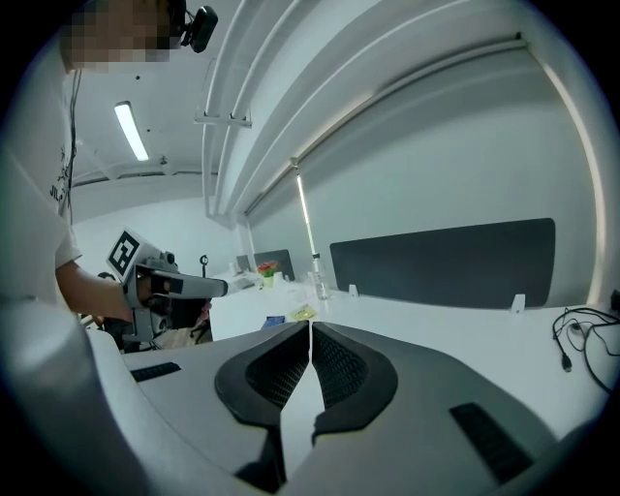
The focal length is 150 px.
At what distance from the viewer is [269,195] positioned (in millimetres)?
1748

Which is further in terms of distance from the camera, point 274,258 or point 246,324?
point 274,258

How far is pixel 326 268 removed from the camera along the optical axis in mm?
1186

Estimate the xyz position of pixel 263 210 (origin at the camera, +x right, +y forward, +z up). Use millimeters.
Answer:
(-647, 1974, 570)

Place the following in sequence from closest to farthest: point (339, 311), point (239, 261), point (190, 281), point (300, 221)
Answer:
1. point (190, 281)
2. point (339, 311)
3. point (300, 221)
4. point (239, 261)

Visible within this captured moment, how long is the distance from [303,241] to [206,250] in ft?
8.69

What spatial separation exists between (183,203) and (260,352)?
12.926ft

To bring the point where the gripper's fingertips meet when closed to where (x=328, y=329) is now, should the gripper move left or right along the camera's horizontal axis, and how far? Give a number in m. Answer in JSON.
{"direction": "right", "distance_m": 0.020}

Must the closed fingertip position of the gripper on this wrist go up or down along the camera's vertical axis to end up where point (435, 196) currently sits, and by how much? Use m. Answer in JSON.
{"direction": "up", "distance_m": 0.297}

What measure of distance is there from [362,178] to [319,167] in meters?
0.40

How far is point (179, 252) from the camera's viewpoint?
2506mm

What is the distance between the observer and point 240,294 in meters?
1.00

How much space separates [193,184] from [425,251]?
4208 millimetres

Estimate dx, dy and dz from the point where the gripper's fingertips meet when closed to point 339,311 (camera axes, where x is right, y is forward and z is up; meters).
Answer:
(0.121, 0.432, -0.180)

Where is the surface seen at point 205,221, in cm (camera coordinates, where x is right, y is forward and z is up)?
(-235.0, 288.3, 67.5)

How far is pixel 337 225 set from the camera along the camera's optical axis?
101.2cm

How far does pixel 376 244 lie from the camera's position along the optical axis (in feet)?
1.66

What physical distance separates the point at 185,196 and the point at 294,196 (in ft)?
10.01

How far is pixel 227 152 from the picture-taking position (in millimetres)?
1149

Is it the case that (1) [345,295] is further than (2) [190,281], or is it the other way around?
(1) [345,295]

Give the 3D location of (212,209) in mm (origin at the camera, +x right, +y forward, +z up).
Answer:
(-2115, 2794, 903)

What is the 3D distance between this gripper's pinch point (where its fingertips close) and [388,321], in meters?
0.42

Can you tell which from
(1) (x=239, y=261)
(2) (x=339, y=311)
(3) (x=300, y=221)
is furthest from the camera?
(1) (x=239, y=261)

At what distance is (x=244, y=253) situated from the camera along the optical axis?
2.61m

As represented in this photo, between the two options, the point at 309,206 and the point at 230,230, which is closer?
the point at 309,206

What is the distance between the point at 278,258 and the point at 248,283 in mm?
391

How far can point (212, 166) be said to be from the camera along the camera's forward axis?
2997mm
